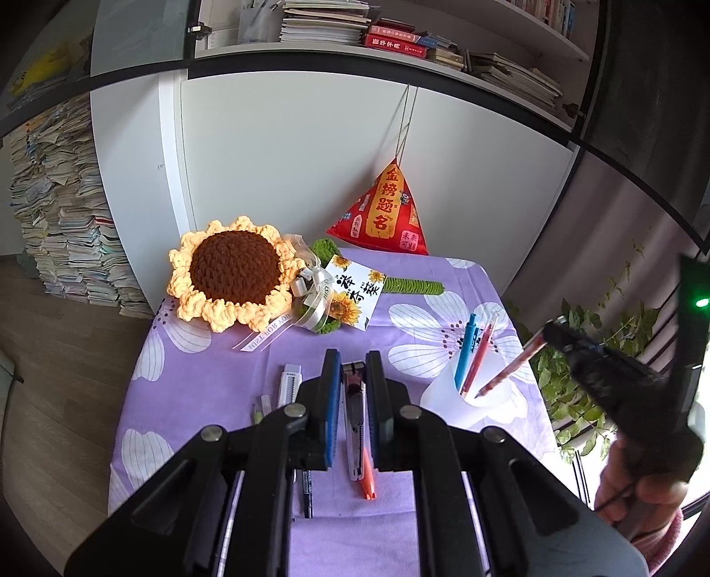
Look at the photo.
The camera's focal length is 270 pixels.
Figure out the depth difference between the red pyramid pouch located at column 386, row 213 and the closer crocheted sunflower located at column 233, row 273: 0.212 m
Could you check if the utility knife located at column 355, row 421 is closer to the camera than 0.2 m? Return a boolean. True
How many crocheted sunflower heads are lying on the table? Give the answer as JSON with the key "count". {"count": 1}
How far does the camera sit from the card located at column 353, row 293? 0.385 m
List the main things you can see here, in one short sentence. I can see a crocheted sunflower, a hanging pouch, a cup of pens, a flowered tablecloth, stacks of paper, books on a shelf and a leafy plant.
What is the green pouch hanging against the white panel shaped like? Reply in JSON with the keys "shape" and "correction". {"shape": "pyramid", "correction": "The hanging pouch is red, not green."}
